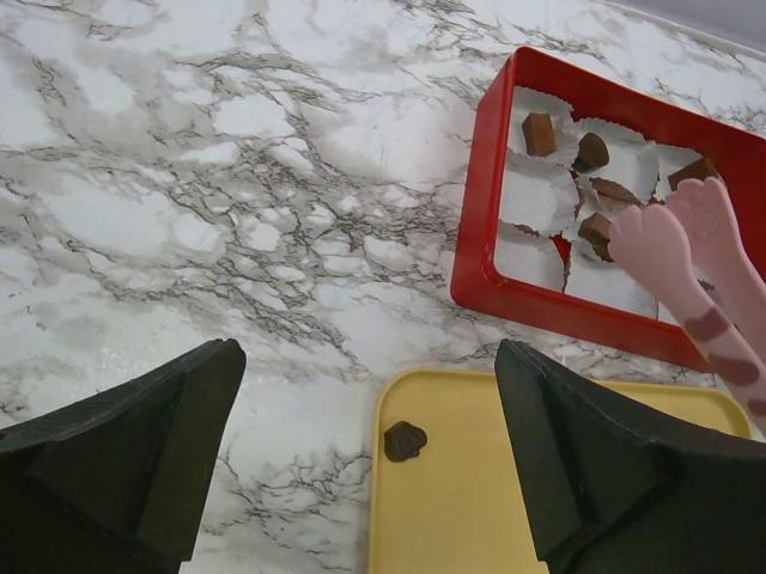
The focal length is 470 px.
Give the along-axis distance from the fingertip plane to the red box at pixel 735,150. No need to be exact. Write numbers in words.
Twenty-eight centimetres
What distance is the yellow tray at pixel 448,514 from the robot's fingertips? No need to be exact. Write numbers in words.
Twenty centimetres
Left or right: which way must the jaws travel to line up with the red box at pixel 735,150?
Right
